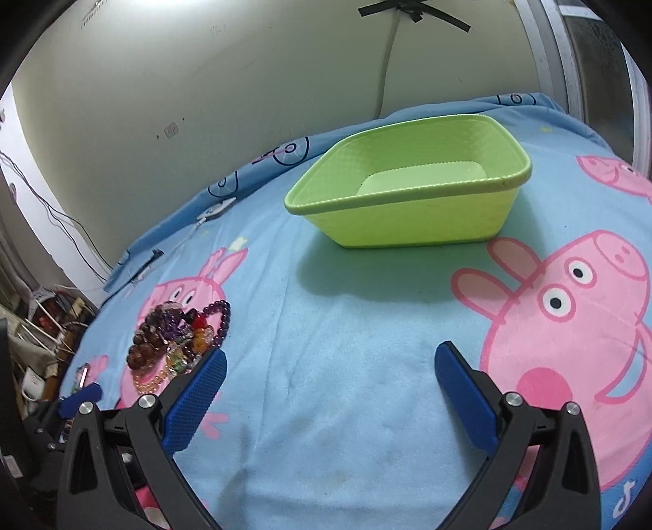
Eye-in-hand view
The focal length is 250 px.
The distance separating the surface at (239, 147) and the surface at (249, 83) is roughly one hundred thirty millimetres.
Along the camera's viewing axis, the surface at (430, 339) is one hundred eighteen millimetres out.
The z-distance from the camera to the surface at (239, 147) is four hundred eleven millimetres.
In camera coordinates, the surface at (421, 250) has a depth of one hundred sixty-two millimetres.
The front-to-back separation from the surface at (446, 157) back to the surface at (208, 228) is one hundred seventy-six millimetres.
Measured in 3D, the distance from the surface at (120, 309) to the surface at (446, 157) is five hundred eighty-eight millimetres.
The distance between the lens and the surface at (120, 309) is three hundred sixty-seven millimetres.
